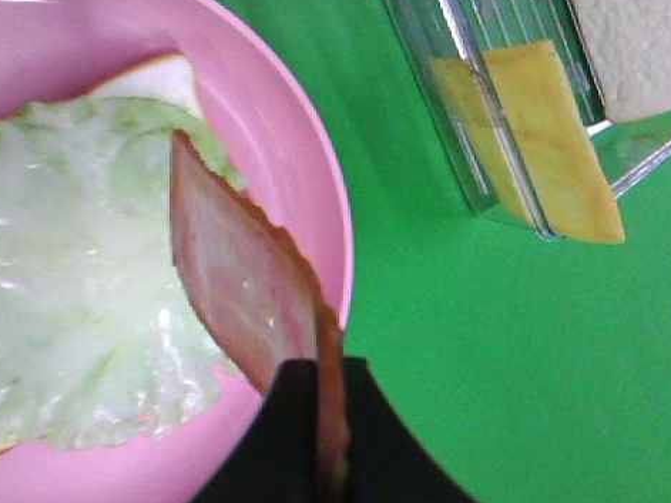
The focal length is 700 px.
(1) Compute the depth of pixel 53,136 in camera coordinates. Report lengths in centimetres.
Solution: 21.6 centimetres
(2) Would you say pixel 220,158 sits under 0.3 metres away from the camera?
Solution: yes
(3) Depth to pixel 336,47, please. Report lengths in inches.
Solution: 11.3 inches
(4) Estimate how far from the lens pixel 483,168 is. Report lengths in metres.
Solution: 0.311 metres
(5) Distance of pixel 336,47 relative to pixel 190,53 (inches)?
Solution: 2.7 inches
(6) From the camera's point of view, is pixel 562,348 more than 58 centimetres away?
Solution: no
